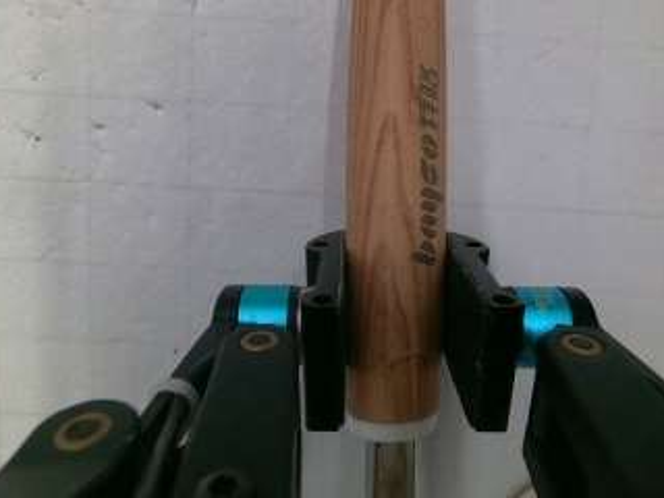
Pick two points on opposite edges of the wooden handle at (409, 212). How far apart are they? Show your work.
Physical span ~ 1.8 cm
Opposite edges: (347, 212), (445, 212)
Span in the image = 445 - 347 = 98 px
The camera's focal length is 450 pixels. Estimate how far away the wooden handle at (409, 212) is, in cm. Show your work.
Distance = focal length * physical span / span in the image = 450 * 1.8 / 98 = 8.3 cm
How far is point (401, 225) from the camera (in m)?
0.08
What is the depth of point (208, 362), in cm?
7.0
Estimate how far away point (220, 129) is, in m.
0.11
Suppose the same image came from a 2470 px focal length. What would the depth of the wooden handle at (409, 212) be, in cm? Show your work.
Distance = focal length * physical span / span in the image = 2470 * 1.8 / 98 = 45.4 cm
